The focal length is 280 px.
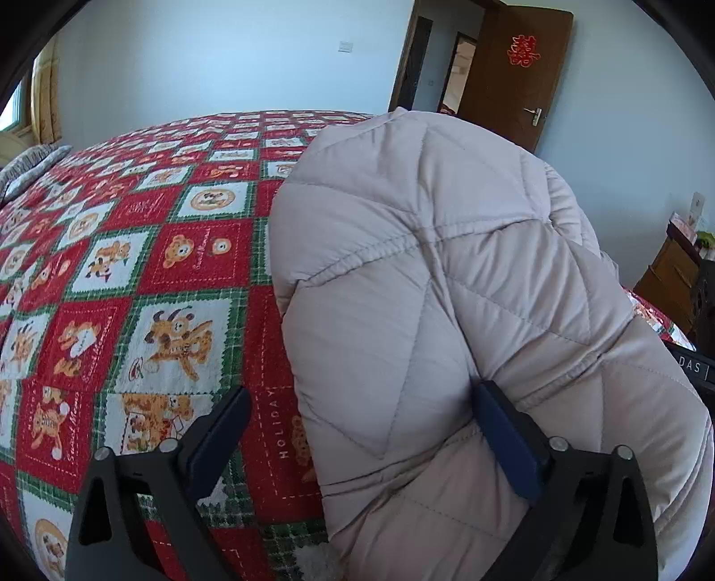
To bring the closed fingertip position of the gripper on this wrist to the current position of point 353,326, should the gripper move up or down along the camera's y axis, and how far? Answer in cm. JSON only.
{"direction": "up", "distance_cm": 2.8}

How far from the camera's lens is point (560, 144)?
4.294 feet

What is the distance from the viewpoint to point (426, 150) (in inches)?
4.89

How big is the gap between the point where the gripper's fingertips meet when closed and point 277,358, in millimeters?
53

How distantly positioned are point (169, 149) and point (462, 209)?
24.31 inches

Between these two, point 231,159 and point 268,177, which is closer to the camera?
point 268,177

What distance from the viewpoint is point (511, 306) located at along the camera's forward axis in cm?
10.4

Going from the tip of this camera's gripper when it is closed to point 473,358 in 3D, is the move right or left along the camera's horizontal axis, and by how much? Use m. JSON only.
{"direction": "right", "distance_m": 0.048}

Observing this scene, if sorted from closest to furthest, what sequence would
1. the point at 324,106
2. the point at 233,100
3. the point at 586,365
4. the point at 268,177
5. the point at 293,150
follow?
the point at 586,365, the point at 268,177, the point at 293,150, the point at 233,100, the point at 324,106

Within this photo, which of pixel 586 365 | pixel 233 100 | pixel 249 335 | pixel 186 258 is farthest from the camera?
pixel 233 100

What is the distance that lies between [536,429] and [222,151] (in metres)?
0.55

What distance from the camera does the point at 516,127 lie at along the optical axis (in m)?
1.54

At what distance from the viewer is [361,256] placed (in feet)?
0.37

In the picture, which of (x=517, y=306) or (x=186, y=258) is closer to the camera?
(x=517, y=306)

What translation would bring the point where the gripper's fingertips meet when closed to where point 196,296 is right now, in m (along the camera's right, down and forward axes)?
(-0.116, -0.043, 0.042)

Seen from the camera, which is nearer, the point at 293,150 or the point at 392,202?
the point at 392,202

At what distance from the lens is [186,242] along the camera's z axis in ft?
0.69

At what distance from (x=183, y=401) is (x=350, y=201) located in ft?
0.44

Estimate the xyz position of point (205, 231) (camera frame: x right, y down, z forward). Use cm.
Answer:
(-14.5, -7.2, 22.2)

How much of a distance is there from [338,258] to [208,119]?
1.05 metres

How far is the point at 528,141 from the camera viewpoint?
1477 mm

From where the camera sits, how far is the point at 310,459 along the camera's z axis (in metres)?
0.12

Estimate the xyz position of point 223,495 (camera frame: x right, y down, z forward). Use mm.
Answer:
(-62, 86, 93)

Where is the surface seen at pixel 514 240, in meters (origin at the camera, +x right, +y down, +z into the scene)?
(0.073, -0.032, 0.114)

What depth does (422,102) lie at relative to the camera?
122.16 inches

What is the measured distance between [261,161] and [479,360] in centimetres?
41.1

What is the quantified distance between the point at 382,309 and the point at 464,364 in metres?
0.04
